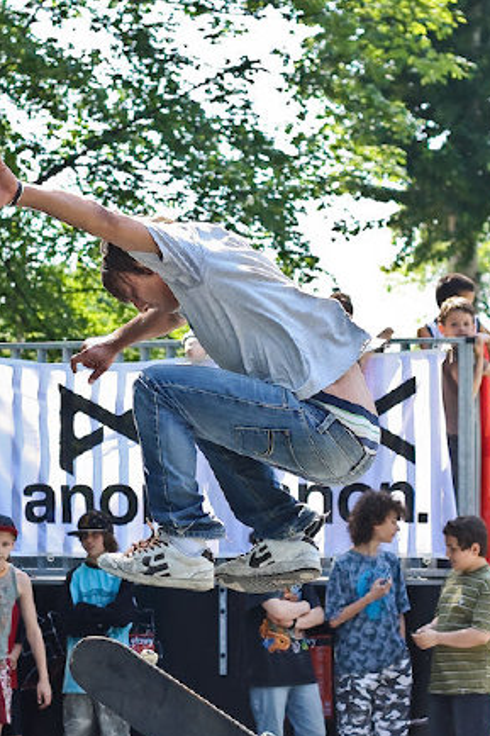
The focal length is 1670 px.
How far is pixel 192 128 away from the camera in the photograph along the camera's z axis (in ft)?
65.0

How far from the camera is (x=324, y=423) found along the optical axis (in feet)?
18.2

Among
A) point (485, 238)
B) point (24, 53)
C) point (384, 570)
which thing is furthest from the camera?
point (485, 238)

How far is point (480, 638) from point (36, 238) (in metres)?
11.9

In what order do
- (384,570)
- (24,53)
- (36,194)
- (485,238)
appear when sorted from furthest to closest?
(485,238) > (24,53) > (384,570) > (36,194)

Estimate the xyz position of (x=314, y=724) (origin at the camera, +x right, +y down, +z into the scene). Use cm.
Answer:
(45, 232, 1074)

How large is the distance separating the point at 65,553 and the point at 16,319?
9871mm

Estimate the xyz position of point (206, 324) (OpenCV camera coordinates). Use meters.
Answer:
(-0.13, -0.14, 5.46)

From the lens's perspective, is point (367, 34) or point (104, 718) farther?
point (367, 34)

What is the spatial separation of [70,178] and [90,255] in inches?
37.8

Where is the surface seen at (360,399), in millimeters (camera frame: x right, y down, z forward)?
(389, 106, 5638)

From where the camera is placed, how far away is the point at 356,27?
20883mm

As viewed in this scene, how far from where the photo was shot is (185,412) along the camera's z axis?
554cm

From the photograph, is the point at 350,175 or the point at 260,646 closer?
the point at 260,646

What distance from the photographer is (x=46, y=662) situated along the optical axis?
10.9 meters

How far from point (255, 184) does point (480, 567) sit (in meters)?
11.0

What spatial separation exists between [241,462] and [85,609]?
516cm

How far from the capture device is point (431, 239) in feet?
115

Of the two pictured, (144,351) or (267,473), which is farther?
(144,351)

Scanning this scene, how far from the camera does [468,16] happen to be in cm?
3278

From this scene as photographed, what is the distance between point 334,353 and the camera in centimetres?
550

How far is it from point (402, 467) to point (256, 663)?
1.58 meters

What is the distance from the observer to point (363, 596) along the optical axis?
1035 cm
